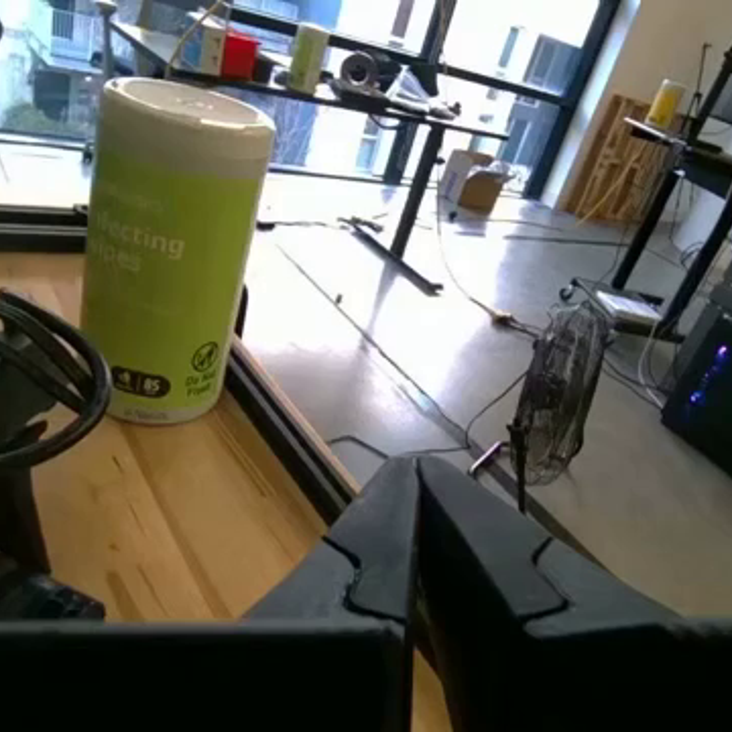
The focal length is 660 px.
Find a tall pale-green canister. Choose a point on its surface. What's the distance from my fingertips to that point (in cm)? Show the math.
Where the fingertips would meet: at (425, 477), depth: about 10.9 cm
Tall pale-green canister: at (181, 143), depth: about 37.0 cm
Forward = object depth - fingertip depth = 37.0 - 10.9 = 26.1 cm
Right of the fingertips: about -11.2 cm
Down from the fingertips: about -14.4 cm
Straight-line distance = sqrt(forward^2 + right^2 + down^2) = sqrt(26.1^2 + (-11.2)^2 + (-14.4)^2) = 31.8 cm
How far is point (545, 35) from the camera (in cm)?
463.6
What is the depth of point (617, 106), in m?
4.92
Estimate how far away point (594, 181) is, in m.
5.24
